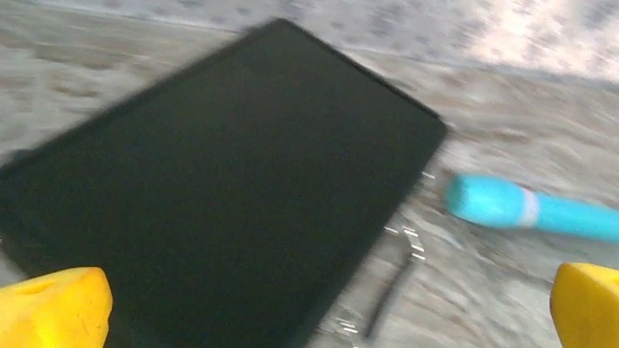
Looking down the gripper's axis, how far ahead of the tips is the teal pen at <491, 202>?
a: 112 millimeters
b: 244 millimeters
b
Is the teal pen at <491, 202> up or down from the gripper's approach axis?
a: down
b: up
a
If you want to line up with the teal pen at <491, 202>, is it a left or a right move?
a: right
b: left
a
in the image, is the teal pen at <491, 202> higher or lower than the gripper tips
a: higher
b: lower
a
